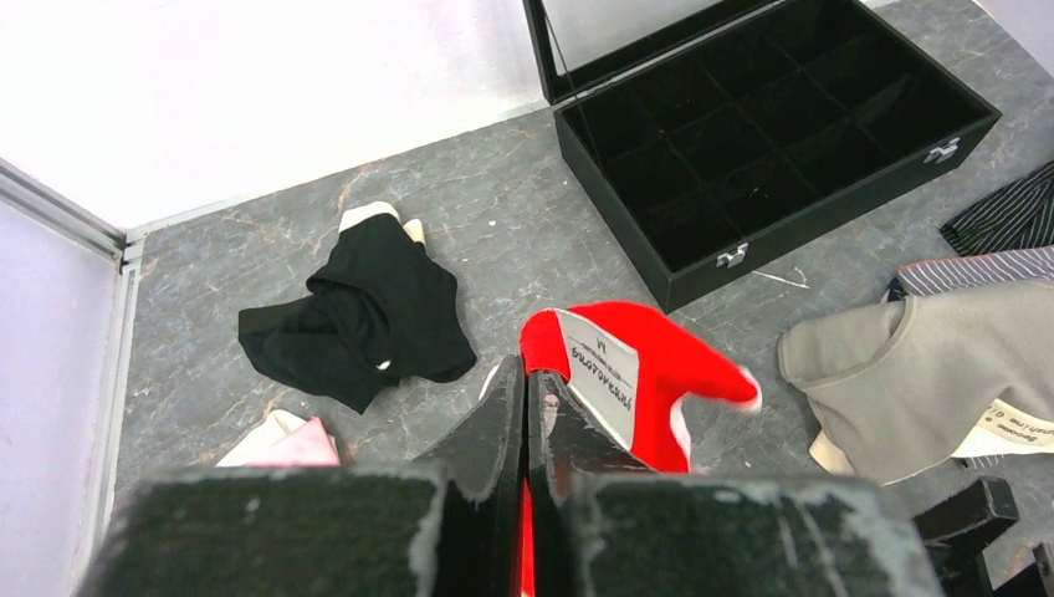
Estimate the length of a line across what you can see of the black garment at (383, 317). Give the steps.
Real size ~ 19.1 cm
Opposite edges: (295, 387), (445, 270)
Apparent size = sqrt((445 - 295)**2 + (387 - 270)**2) = 190 px
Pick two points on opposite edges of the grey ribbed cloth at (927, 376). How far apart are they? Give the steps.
Real size ~ 12.6 cm
Opposite edges: (910, 296), (946, 457)
Apparent size = sqrt((946 - 910)**2 + (457 - 296)**2) = 165 px
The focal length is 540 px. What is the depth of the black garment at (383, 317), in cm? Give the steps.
Distance = focal length * real size / apparent size = 540 * 19.1 / 190 = 54.3 cm
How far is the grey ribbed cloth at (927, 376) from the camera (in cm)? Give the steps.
Distance = focal length * real size / apparent size = 540 * 12.6 / 165 = 41.2 cm
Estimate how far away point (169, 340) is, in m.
0.636
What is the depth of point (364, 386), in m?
0.522
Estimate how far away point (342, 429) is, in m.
0.550
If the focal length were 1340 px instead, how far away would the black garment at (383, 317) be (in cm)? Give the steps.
Distance = focal length * real size / apparent size = 1340 * 19.1 / 190 = 134.7 cm
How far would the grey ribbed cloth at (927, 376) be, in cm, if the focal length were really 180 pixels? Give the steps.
Distance = focal length * real size / apparent size = 180 * 12.6 / 165 = 13.7 cm
